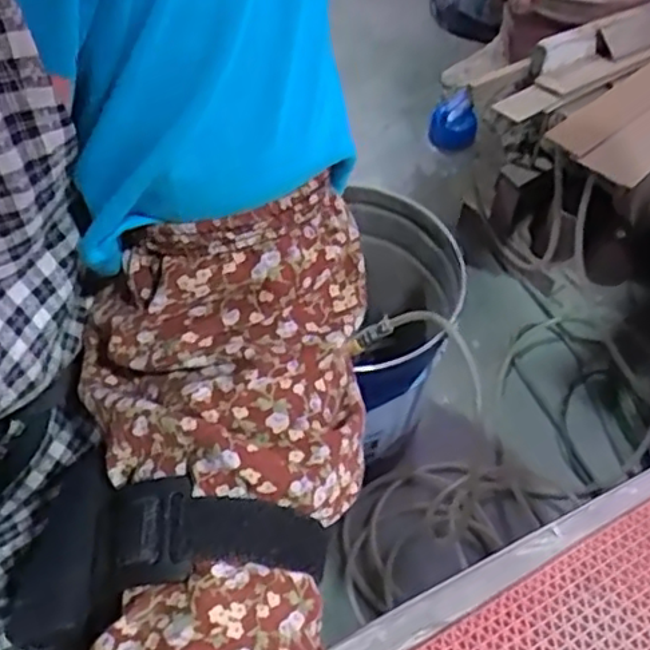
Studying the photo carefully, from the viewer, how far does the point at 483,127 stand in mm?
1275

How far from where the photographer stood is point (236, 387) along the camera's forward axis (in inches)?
10.37

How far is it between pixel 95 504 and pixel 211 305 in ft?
0.296

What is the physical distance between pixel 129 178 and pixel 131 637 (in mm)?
146

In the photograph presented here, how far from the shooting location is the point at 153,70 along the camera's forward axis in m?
0.212

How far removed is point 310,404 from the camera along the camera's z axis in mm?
280

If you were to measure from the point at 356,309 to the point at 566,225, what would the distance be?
37.65 inches

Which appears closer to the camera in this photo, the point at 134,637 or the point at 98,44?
the point at 98,44

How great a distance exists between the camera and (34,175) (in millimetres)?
227

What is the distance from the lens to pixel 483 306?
4.266 feet

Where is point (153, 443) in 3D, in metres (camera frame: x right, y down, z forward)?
(-0.061, 0.042, 0.268)

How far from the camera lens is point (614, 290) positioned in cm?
139.2

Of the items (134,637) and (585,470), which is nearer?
(134,637)

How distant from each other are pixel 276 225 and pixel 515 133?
3.464ft

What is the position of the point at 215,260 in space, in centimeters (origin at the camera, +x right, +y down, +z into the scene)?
(-3.8, -2.3, 26.3)

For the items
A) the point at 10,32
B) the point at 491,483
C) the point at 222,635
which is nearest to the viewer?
the point at 10,32

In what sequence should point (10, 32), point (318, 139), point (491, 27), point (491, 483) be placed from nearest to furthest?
point (10, 32), point (318, 139), point (491, 483), point (491, 27)

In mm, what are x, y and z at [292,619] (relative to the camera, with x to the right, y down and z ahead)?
(-11, 99, 253)

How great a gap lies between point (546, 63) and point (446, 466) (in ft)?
1.924

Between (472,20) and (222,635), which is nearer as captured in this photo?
(222,635)

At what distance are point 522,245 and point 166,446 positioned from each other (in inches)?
45.20

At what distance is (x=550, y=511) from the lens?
41.89 inches

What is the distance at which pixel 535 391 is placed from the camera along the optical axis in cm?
120.6
